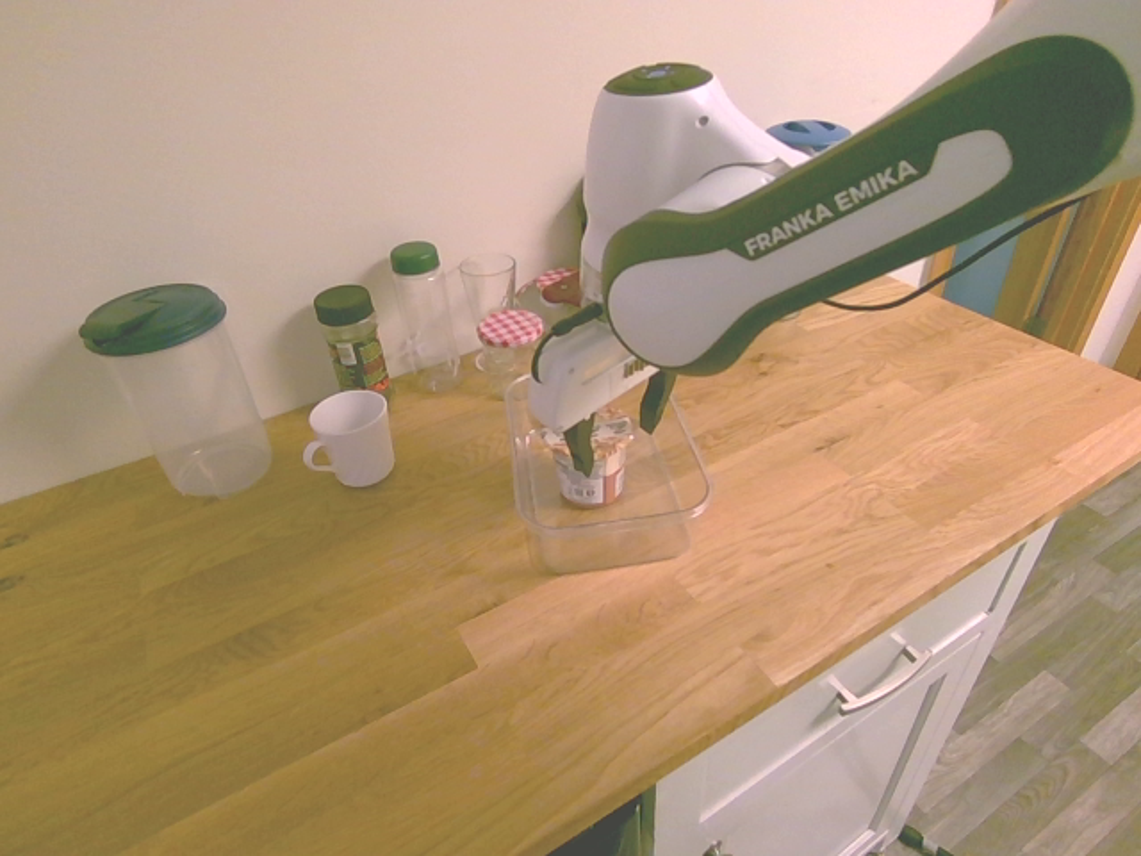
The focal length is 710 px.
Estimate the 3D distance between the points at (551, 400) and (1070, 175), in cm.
35.4
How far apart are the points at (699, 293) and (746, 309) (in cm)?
2.5
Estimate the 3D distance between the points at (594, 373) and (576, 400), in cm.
2.6
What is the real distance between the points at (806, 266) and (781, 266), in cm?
1.2
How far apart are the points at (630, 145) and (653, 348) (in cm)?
13.7
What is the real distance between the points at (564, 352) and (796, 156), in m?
0.205
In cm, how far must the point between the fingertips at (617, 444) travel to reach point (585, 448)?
7.0
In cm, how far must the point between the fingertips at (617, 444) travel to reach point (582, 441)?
7.5
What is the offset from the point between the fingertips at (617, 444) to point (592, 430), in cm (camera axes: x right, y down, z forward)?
-2.7, -1.4, -7.4
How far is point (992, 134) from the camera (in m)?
0.277
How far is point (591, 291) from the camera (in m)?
0.537
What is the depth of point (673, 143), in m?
0.439
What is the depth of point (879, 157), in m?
0.300
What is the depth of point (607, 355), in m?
0.563
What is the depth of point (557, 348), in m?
0.531
